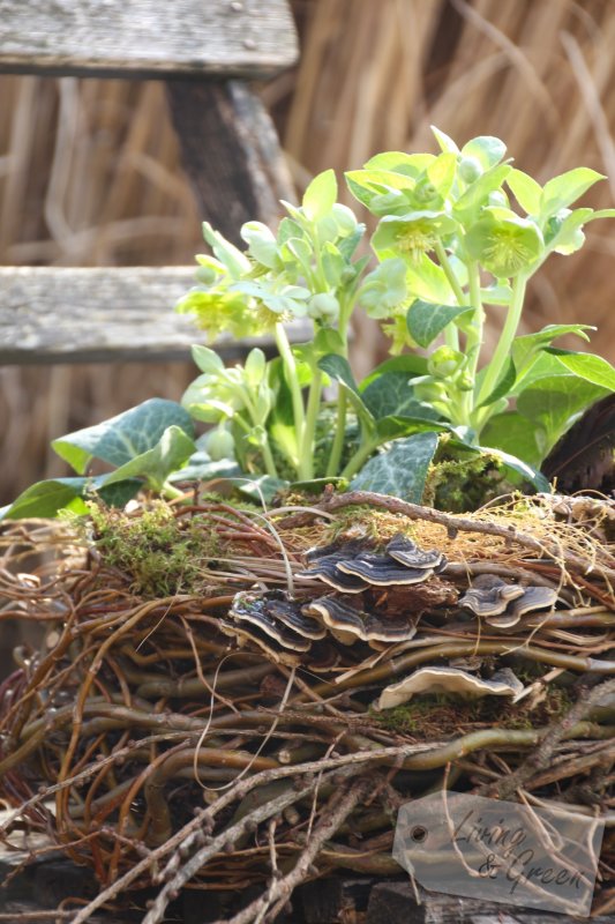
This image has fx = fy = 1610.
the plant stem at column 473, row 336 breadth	8 mm.
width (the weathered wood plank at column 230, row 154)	64 mm.
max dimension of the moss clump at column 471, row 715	90 mm.
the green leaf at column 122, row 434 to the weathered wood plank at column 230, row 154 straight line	248 mm.
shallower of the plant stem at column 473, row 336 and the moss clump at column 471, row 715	The moss clump.
